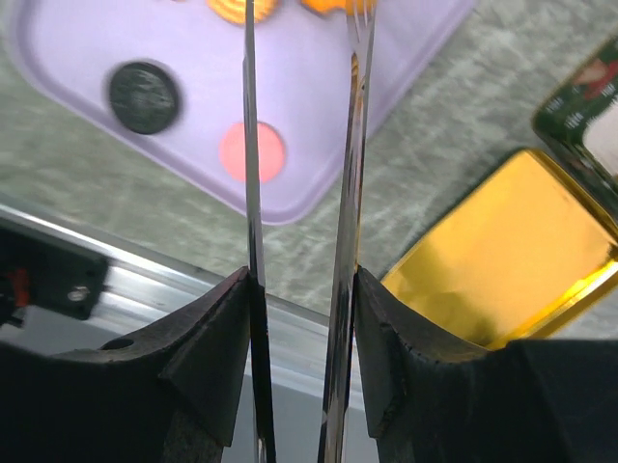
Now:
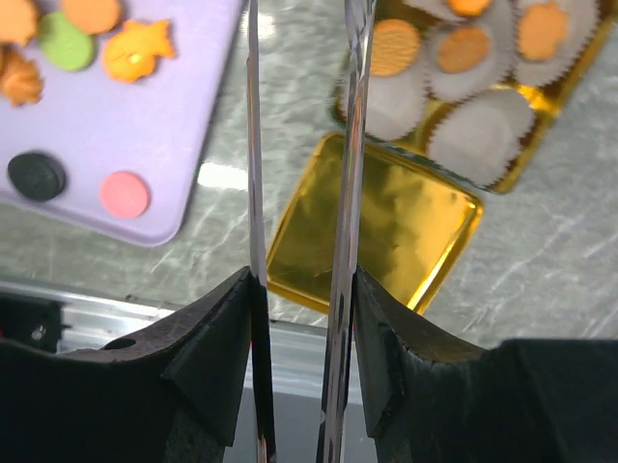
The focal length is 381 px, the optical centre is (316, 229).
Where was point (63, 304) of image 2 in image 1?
[113, 261]
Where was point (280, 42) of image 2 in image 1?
[522, 20]
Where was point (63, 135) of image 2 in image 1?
[197, 52]
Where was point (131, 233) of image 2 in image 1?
[241, 201]
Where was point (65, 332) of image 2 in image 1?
[105, 295]
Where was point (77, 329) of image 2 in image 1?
[122, 294]
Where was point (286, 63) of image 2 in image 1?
[515, 48]
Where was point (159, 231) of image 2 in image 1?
[281, 208]
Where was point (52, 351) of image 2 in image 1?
[86, 315]
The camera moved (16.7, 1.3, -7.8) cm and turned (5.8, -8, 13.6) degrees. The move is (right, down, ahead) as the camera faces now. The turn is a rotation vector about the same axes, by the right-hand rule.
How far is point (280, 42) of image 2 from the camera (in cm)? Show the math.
In image 1: (522, 20)
Lens distortion: small
Corrected for the turn = (522, 20) rotated by (-5.8, 8, -13.6) degrees = (528, 5)
Disparity in x = 528 - 280 = 248 px
Pixels from centre = 528 - 316 = 212 px
Depth = (focal length × move right - pixels from centre × move ahead) / disparity = (381 × 16.7 - 212 × (-7.8)) / 248 = (6362.7 - (-1653.6)) / 248 = 8016.3 / 248 = 32.3 cm
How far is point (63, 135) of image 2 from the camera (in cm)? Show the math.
In image 1: (197, 52)
Lens distortion: small
Corrected for the turn = (197, 52) rotated by (-5.8, 8, -13.6) degrees = (225, 126)
Disparity in x = 225 - 63 = 162 px
Pixels from centre = 225 - 316 = -91 px
Depth = (focal length × move right - pixels from centre × move ahead) / disparity = (381 × 16.7 - (-91) × (-7.8)) / 162 = (6362.7 - 709.8) / 162 = 5652.9 / 162 = 34.9 cm
